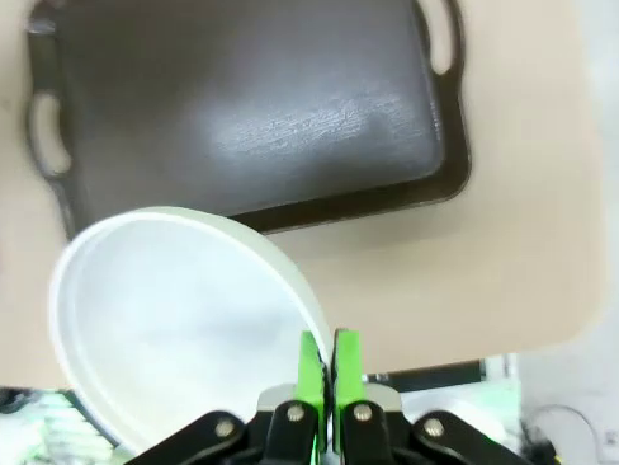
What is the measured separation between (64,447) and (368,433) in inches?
34.05

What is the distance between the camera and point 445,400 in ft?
1.84

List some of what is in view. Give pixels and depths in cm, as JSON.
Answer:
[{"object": "white bowl", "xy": [168, 323], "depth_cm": 18.0}]

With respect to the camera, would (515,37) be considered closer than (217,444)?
No

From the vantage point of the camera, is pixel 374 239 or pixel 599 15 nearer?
pixel 374 239

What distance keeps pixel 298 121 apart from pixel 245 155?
0.192 ft

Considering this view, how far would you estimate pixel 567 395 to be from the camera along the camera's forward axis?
1234mm

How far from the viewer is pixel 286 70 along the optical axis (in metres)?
0.38

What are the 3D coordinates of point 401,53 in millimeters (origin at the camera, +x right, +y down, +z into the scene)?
(75, -146, 356)

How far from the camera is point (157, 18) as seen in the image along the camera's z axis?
0.40m

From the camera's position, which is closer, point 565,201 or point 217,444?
point 217,444

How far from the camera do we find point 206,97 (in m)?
0.41

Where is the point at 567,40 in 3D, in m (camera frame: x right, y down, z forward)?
(0.213, -0.159, 0.318)

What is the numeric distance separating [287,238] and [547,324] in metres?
0.25

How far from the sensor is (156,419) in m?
0.19

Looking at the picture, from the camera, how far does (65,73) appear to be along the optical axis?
1.447 ft

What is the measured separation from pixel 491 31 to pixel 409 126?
0.11 meters

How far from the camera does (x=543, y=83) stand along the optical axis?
1.094 ft
